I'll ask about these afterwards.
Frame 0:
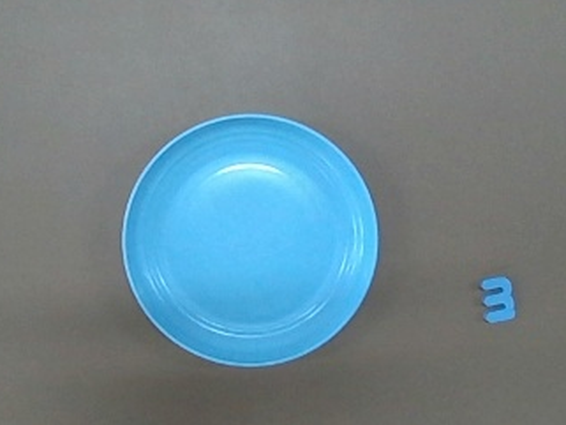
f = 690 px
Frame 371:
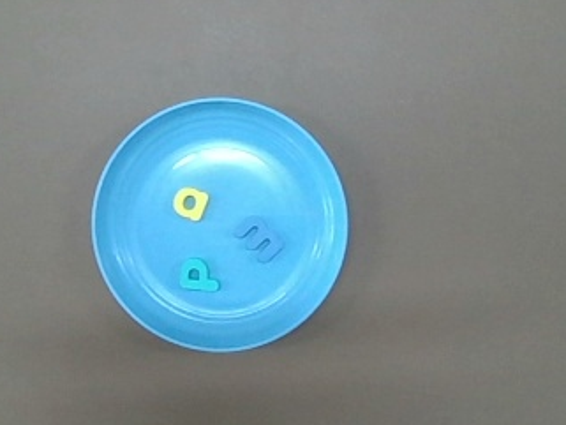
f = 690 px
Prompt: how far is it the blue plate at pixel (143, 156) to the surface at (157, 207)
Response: About 4.2 cm.

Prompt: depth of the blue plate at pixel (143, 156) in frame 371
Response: About 53.5 cm.

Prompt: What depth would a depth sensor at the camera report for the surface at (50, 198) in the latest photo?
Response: About 54.6 cm.

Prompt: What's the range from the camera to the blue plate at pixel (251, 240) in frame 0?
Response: About 55.2 cm.

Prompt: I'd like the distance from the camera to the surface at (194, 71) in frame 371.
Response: About 54.5 cm.

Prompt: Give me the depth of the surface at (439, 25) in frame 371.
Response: About 55.1 cm.

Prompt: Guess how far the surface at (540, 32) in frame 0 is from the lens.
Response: About 56.0 cm.

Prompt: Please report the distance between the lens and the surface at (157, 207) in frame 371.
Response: About 54.4 cm.

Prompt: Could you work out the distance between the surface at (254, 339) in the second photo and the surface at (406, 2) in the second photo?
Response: About 29.2 cm.

